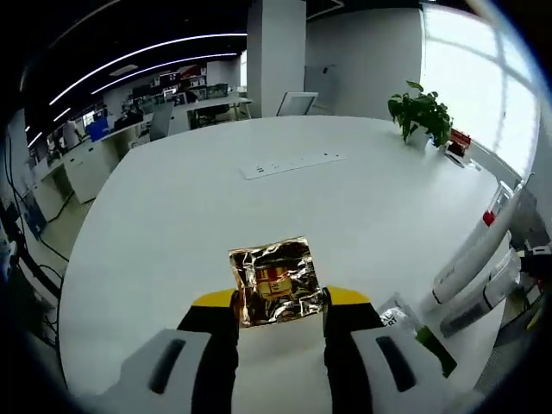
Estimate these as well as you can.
Q1. What's the camera depth reading for point (242, 82)? Reply in plain English.
A1. Depth: 451.2 centimeters.

Q2. Pick the farther one: point (258, 316) or point (252, 221). Reply in plain English.
A2. Point (252, 221) sits farther back.

Q3. Need depth of point (317, 246) from the camera. Reply in plain English.
A3. Maybe 24.1 centimeters.

Q4. what is distance between point (198, 201) and point (252, 221)
Reply in plain English.
A4. They're about 11.9 centimeters apart.

Q5. Work out whether point (347, 144) or point (386, 79) is the more distant one. Reply in plain English.
A5. I think point (386, 79).

Q6. Does point (198, 201) lie beyond 73 centimeters of the camera? Answer yes or no.
A6. No

Q7. Checking: how far is point (347, 144) from point (242, 82)? Reply in plain English.
A7. About 545.9 centimeters, straight-line.

